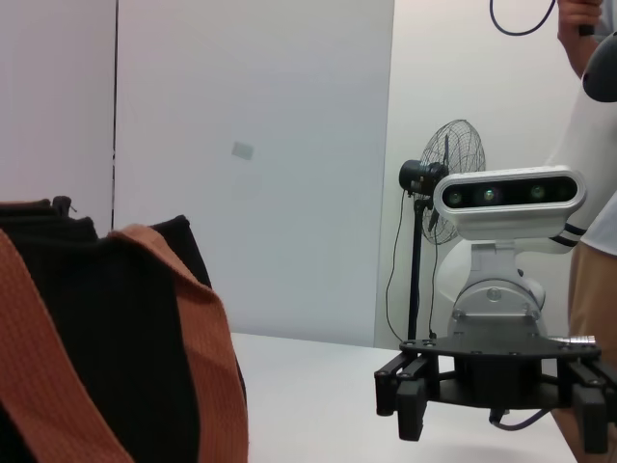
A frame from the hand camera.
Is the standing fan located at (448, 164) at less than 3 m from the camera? yes
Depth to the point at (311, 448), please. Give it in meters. Looks like 0.500 m.
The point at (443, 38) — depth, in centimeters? Roughly 241.3 cm from the viewpoint.
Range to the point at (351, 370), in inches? It's 27.7 in away.
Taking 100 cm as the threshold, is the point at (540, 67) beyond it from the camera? yes
